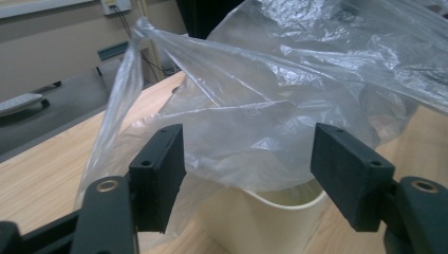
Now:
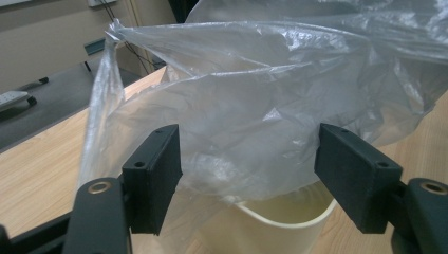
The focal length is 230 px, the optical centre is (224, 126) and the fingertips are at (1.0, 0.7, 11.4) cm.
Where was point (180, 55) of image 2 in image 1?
[193, 65]
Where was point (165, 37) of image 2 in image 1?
[184, 47]
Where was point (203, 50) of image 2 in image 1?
[212, 67]
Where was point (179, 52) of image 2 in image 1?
[193, 63]
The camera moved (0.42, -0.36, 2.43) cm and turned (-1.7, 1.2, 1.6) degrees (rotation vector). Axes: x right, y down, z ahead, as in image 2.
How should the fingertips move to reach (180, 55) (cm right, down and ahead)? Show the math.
Match in image 1: (193, 65)
Lens distortion: small
With the camera's turn undone = (193, 65) rotated by (1.7, -1.2, -1.6) degrees = (186, 58)
Disparity in x = 186 − 180 = 6 px, too small to triangulate
Estimated depth ≈ 11.5 cm
Right of the camera = (x − centre x) × depth / focal length = (180 − 224) × 11.5 / 230 = -2.2 cm
Down from the camera = (y − centre y) × depth / focal length = (55 − 126) × 11.5 / 230 = -3.5 cm
Offset = (right, down, depth) − fingertips = (-2.2, -3.5, 11.5) − (1.0, 0.7, 11.4) = (-3.2, -4.2, 0.1) cm
Would the fingertips close on that exact spot? no
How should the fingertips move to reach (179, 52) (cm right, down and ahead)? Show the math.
Match in image 1: (193, 63)
Lens distortion: small
With the camera's turn undone = (193, 63) rotated by (1.7, -1.2, -1.6) degrees = (186, 56)
Disparity in x = 186 − 179 = 7 px, too small to triangulate
Estimated depth ≈ 11.4 cm
Right of the camera = (x − centre x) × depth / focal length = (179 − 224) × 11.4 / 230 = -2.2 cm
Down from the camera = (y − centre y) × depth / focal length = (52 − 126) × 11.4 / 230 = -3.7 cm
Offset = (right, down, depth) − fingertips = (-2.2, -3.7, 11.4) − (1.0, 0.7, 11.4) = (-3.2, -4.4, 0.0) cm
Would the fingertips close on that exact spot? no
